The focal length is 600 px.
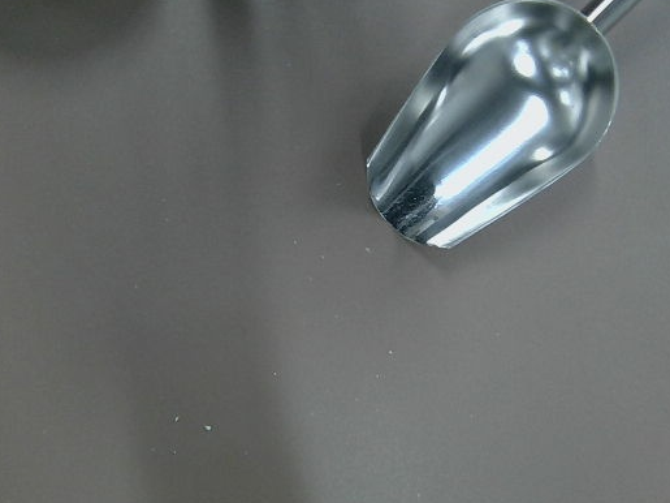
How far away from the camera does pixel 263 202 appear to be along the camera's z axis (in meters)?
0.362

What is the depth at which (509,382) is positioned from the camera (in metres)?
0.357

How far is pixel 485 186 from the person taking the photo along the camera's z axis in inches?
13.30

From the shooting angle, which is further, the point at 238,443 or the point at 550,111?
the point at 238,443

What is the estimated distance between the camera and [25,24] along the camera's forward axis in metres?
0.368

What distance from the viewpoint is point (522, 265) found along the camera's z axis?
0.359 m

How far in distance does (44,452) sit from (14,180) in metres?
0.164

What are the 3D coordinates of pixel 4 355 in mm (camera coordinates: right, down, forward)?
(-198, 62, 363)

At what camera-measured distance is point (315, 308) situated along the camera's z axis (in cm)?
36.0

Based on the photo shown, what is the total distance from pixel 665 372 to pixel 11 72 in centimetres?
43.2

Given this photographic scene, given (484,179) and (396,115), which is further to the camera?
(396,115)

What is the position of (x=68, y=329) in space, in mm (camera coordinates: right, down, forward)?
(-160, 47, 363)

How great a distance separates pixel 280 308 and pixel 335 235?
0.055m

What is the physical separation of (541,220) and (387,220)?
9.3cm

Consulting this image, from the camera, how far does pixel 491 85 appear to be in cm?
33.6

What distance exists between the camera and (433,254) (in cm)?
36.0

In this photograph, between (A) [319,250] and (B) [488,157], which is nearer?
(B) [488,157]

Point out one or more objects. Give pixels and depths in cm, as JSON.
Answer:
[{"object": "metal scoop", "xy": [496, 117], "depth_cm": 33.6}]
